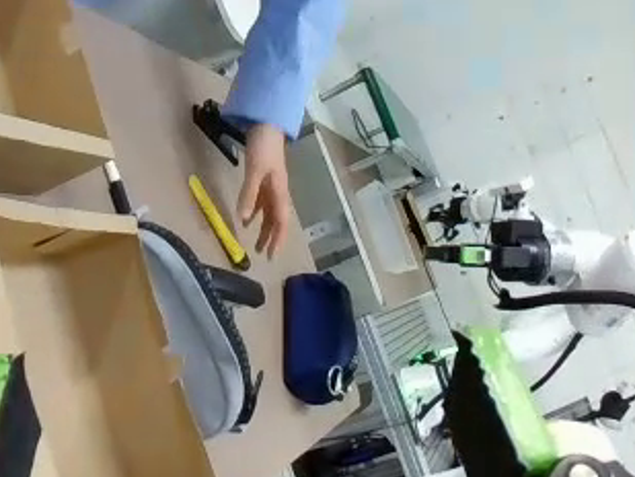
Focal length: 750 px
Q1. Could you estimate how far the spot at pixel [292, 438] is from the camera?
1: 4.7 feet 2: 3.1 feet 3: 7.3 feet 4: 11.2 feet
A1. 2

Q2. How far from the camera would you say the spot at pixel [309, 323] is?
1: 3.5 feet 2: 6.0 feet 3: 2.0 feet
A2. 1

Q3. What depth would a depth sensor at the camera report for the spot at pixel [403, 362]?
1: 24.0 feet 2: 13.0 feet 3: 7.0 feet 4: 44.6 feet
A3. 3

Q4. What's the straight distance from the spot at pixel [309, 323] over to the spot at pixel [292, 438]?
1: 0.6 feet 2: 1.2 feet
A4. 1

